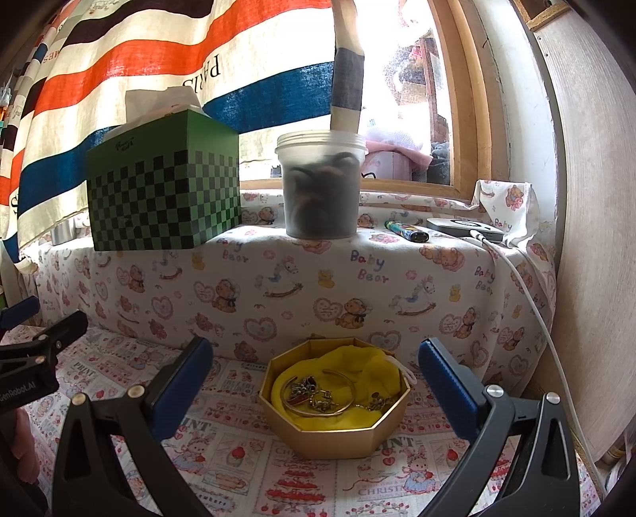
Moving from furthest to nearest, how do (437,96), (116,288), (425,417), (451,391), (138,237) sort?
(437,96)
(116,288)
(138,237)
(425,417)
(451,391)

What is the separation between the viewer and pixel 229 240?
0.23 meters

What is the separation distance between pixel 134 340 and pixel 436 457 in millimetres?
382

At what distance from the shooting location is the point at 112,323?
27.0 cm

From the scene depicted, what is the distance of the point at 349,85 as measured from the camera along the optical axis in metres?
0.18

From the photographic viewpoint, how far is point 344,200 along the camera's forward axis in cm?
22.5

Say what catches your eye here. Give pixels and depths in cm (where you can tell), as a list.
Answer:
- jewelry [318, 395]: 19.6 cm
- gold octagonal box [336, 433]: 13.2 cm
- lighter [407, 232]: 23.2 cm
- white cable [528, 294]

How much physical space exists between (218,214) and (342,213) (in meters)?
0.13

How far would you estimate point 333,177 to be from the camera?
21.3 cm

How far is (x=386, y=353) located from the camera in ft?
0.70

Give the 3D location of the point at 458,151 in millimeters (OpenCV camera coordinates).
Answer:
(231, -191, 315)

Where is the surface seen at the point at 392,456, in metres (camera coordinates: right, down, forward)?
(0.057, 0.142, 0.136)

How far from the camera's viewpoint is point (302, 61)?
0.19m

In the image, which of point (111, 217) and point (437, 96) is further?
point (437, 96)

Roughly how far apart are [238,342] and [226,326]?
0.078 ft

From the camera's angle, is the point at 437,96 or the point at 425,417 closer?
the point at 425,417

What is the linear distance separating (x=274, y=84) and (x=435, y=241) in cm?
24.3

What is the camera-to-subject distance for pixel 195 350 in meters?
0.09
